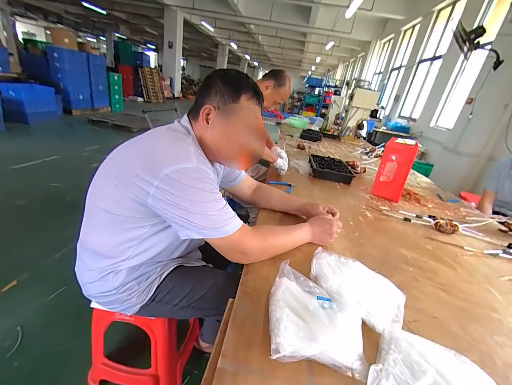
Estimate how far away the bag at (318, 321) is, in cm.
49.9
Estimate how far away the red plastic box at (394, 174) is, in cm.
128.7
